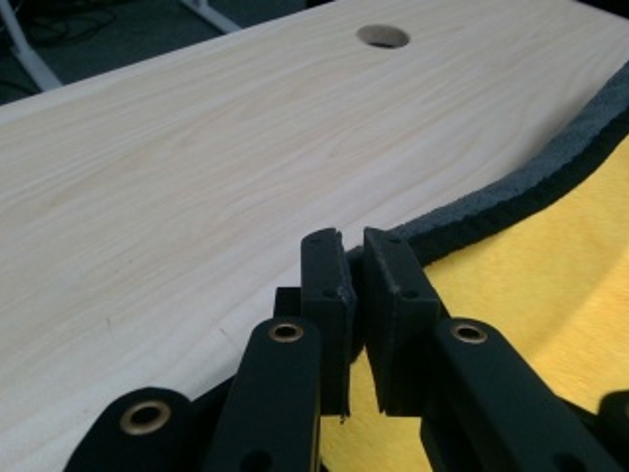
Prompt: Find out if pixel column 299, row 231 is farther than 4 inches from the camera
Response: yes

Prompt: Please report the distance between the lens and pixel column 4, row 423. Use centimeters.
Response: 17 centimeters from the camera.

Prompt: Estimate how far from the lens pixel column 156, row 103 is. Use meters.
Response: That's 0.31 meters.

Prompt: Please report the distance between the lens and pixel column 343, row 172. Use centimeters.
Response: The depth is 27 centimeters.

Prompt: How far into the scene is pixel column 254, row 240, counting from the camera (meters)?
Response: Somewhere near 0.23 meters.

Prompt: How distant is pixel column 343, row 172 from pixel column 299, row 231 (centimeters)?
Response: Around 6 centimeters.

